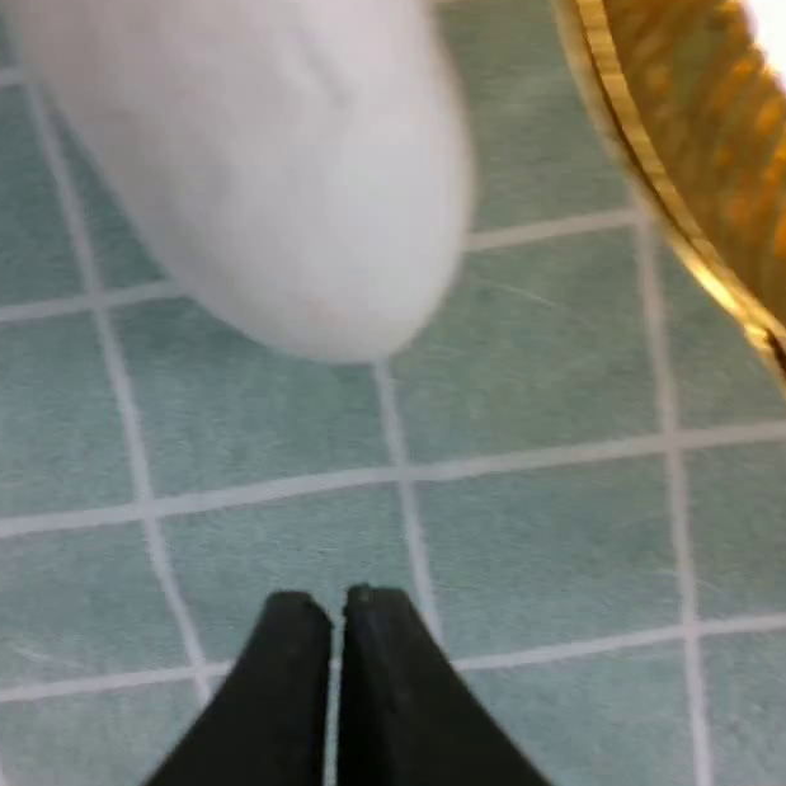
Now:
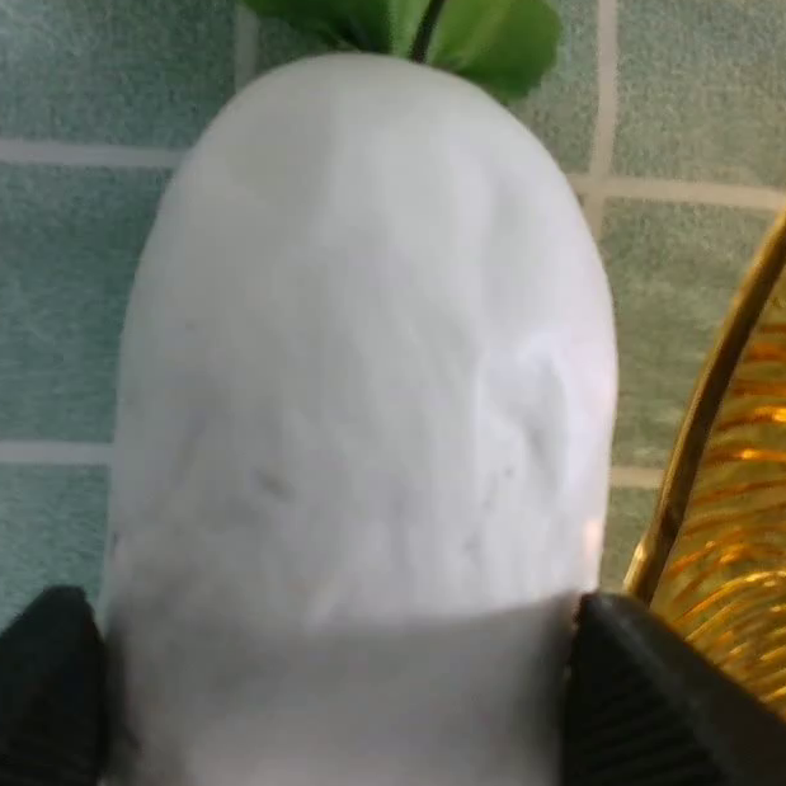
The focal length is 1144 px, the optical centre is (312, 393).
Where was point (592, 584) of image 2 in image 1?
moved
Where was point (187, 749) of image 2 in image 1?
out of view
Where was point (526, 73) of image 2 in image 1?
out of view
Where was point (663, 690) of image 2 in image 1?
on the gripper
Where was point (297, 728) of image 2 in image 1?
out of view
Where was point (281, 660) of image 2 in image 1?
out of view
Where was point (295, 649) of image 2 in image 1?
out of view
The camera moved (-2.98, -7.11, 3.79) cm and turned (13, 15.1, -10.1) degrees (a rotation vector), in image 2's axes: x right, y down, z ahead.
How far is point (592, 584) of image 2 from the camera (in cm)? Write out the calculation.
Match in image 1: it moved, so can't triangulate
Depth ~ 10.9 cm
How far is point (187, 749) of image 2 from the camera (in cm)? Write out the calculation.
Match in image 1: out of view, so can't triangulate
Depth ~ 10.3 cm
